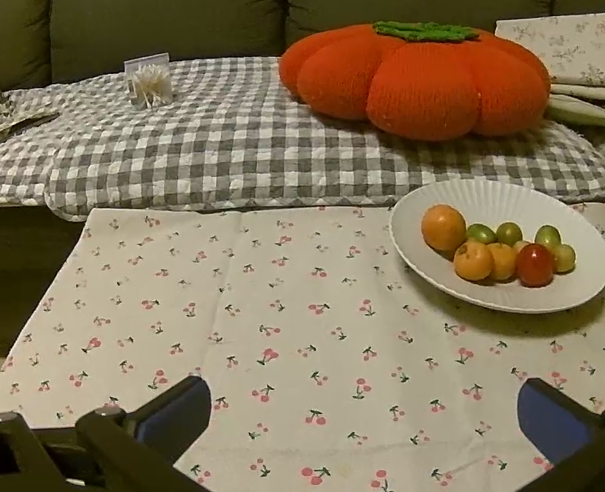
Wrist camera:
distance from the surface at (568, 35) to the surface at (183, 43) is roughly 77.8cm
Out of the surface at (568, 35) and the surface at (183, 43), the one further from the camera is the surface at (183, 43).
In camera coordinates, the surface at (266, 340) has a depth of 38.0cm.
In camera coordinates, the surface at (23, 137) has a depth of 66.2cm.
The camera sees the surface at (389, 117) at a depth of 51.1cm.
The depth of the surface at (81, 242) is 50.8cm.
